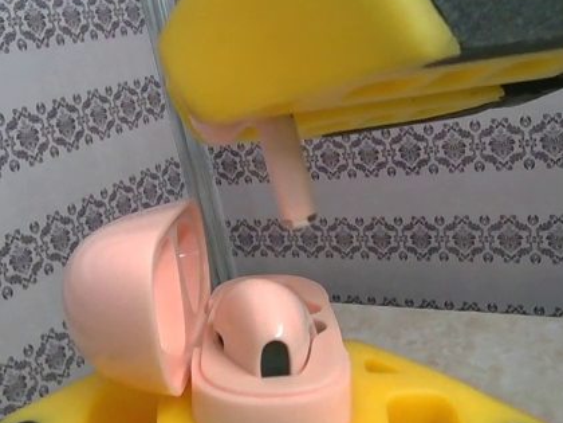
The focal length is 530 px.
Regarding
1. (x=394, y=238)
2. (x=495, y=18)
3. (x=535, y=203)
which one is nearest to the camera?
(x=495, y=18)

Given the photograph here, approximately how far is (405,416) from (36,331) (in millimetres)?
652

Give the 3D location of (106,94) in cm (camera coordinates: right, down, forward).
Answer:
(-24.9, -16.6, 73.3)

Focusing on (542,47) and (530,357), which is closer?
(542,47)

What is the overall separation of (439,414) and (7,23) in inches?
26.62

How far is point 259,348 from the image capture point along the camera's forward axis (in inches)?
2.51

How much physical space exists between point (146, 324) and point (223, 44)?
0.038 metres

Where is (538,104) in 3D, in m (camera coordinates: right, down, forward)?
(0.312, -0.131, 0.638)

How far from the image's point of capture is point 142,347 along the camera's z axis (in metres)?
0.062

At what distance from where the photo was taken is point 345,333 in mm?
712

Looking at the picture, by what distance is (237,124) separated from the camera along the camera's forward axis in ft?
0.262

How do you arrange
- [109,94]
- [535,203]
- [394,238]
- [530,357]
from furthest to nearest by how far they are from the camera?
1. [394,238]
2. [109,94]
3. [535,203]
4. [530,357]

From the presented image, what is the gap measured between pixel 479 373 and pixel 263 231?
41.5 centimetres

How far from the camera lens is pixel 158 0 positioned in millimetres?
792

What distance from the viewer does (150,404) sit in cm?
7.1

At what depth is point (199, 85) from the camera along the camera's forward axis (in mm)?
75

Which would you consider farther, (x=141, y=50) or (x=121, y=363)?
(x=141, y=50)

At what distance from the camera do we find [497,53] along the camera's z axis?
0.200 feet

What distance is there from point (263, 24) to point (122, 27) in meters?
0.772

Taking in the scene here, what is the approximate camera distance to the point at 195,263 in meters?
0.085

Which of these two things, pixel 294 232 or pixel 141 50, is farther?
pixel 294 232

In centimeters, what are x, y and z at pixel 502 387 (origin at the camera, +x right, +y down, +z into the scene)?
(22.9, 18.2, 56.4)

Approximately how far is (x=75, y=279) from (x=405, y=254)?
75.9 cm
